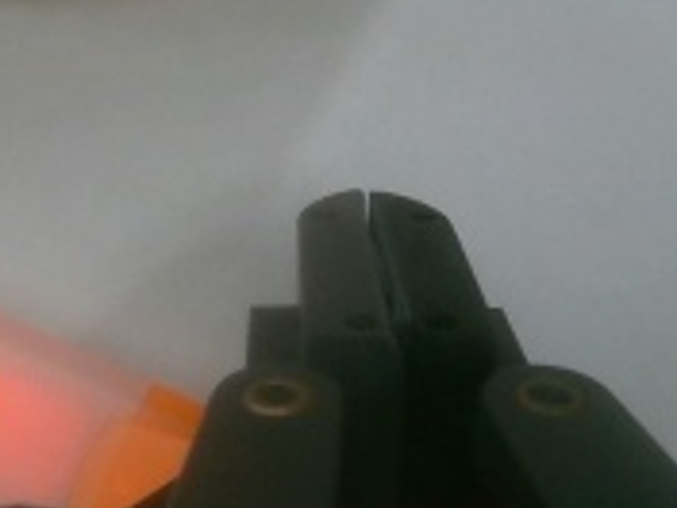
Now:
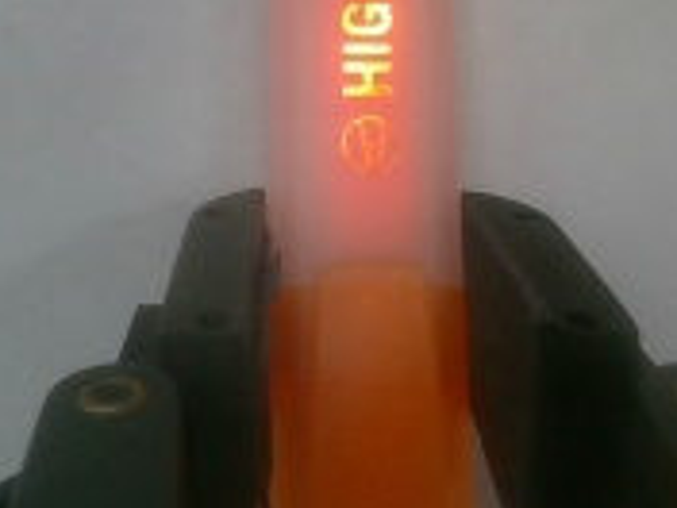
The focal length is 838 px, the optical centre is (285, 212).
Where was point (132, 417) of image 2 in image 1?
on the gripper
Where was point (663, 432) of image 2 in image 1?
on the gripper
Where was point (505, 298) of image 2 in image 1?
on the gripper
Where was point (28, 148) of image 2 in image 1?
out of view
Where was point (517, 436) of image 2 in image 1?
on the gripper
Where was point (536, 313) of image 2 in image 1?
on the gripper
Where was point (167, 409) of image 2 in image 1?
on the gripper
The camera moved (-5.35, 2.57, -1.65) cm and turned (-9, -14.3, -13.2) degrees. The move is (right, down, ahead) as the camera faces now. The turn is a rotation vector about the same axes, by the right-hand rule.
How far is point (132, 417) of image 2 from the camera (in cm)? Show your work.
Match in image 1: it moves with the camera, so can't triangulate
Estimated depth: about 6.7 cm
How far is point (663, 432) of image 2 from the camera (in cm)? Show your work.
Match in image 1: it moves with the camera, so can't triangulate
Estimated depth: about 6.5 cm
